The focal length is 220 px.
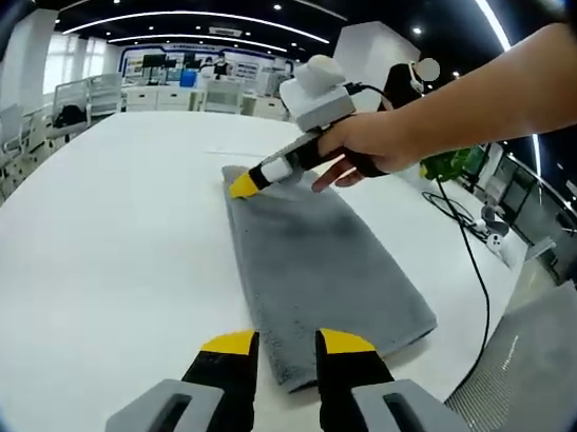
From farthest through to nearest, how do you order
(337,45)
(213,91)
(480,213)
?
(337,45)
(213,91)
(480,213)

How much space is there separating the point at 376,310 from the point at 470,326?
0.654 feet

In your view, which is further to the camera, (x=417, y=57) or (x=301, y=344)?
(x=417, y=57)

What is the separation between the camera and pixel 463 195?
110.9 centimetres

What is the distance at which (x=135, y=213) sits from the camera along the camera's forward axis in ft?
0.81

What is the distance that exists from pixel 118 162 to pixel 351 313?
0.48 m

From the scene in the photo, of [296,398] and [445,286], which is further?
[445,286]

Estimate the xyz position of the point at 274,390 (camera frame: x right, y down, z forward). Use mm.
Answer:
(-11, 126, 126)

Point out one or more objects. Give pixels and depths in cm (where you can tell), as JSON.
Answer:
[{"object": "green plant", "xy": [452, 163], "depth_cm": 63.0}, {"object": "white table", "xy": [103, 249], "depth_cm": 18.3}, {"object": "black cable", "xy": [478, 279]}, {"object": "grey towel", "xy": [320, 279], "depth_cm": 20.9}]

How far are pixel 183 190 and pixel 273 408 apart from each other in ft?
1.02

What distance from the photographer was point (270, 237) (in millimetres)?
247

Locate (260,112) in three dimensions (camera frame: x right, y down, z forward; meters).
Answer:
(-0.357, -1.284, 2.545)

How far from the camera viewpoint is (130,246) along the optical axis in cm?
20.1

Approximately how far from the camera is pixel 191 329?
15.2 cm

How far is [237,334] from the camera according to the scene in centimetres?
9.3

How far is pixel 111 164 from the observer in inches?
13.20

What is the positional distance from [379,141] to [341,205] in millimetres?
151

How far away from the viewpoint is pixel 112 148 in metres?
0.40
